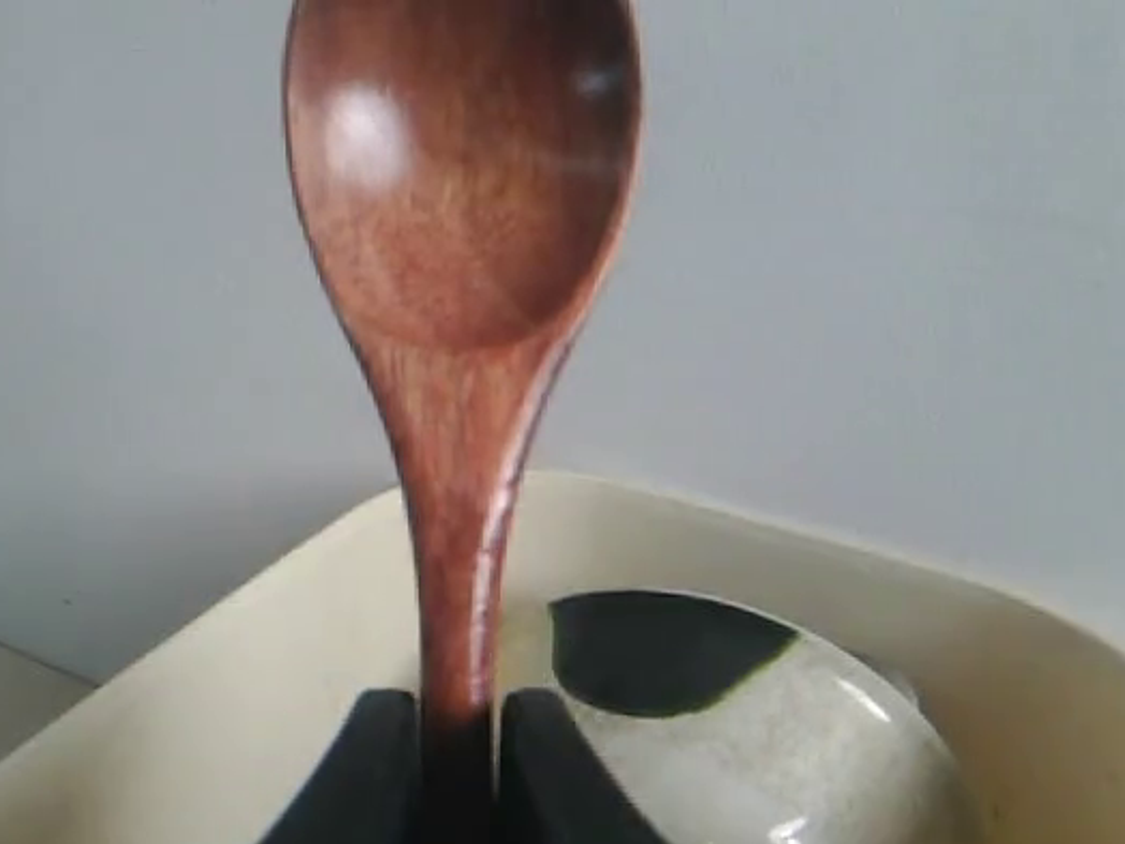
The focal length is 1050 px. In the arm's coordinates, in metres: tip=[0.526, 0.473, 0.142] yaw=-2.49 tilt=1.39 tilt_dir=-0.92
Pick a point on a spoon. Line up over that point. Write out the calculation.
Spoon: pixel (460, 172)
Where the gripper would land: (463, 770)
Error right in the image ≈ -0.002 m
Error up in the image ≈ 0.023 m
Image right, in the arm's axes = (cos(yaw), sin(yaw)) = (cos(-2.49), sin(-2.49)) = (-0.795, -0.606)
Image up, in the arm's axes = (-sin(yaw), cos(yaw)) = (0.606, -0.795)
Move = error right × image right + error up × image up = -0.002 × (-0.795, -0.606) + 0.023 × (0.606, -0.795) = (0.016, -0.017) m
Goal = tip + move = (0.526, 0.473) + (0.016, -0.017) = (0.542, 0.456) m
Length of the move = √(0.016² + (-0.017)²) = 0.023 m
Lined up to begin with (within 0.02 m)? 0.023 ≥ 0.02, so no
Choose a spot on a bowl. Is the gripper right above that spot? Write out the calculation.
Bowl: pixel (780, 795)
Where the gripper would land: (463, 770)
Error right in the image ≈ 0.067 m
Error up in the image ≈ 0.062 m (measured in the arm's xy plane; from this camera angle, the point appears below the landing spot)
Image right, in the arm's axes = (cos(yaw), sin(yaw)) = (cos(-2.49), sin(-2.49)) = (-0.795, -0.606)
Image up, in the arm's axes = (-sin(yaw), cos(yaw)) = (0.606, -0.795)
Move = error right × image right + error up × image up = 0.067 × (-0.795, -0.606) + 0.062 × (0.606, -0.795) = (-0.016, -0.090) m
Goal = tip + move = (0.526, 0.473) + (-0.016, -0.090) = (0.510, 0.383) m
Length of the move = √((-0.016)² + (-0.090)²) = 0.091 m
Lined up (within 0.02 m)? 0.091 ≥ 0.02, so no
